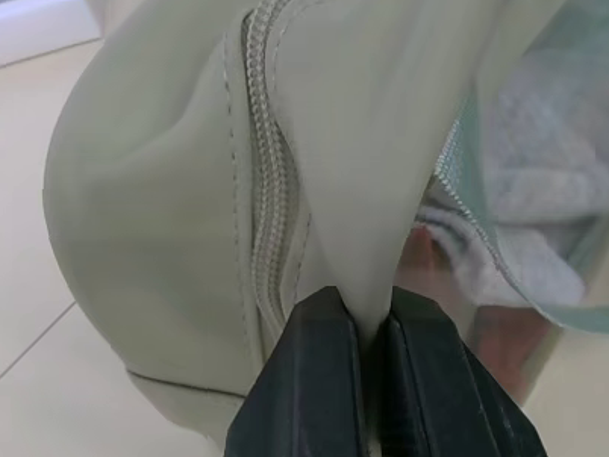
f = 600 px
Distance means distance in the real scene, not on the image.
- pixel <443, 421> to pixel <53, 153> dist: 90 mm
- pixel <443, 421> distance from lens: 63 mm
- pixel <332, 192> z distance from camera: 90 mm
- pixel <138, 20> camera range: 123 mm
- viewer distance to pixel <53, 153>: 117 mm
- pixel <424, 383> depth from viewpoint: 67 mm
